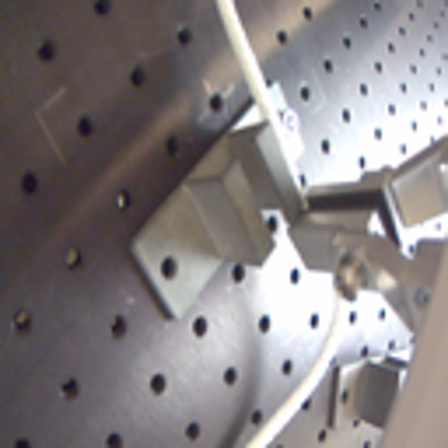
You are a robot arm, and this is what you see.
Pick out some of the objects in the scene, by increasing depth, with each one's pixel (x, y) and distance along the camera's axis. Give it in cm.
1. metal angle bracket: [211, 218], 13.9 cm
2. metal angle bracket: [369, 390], 21.1 cm

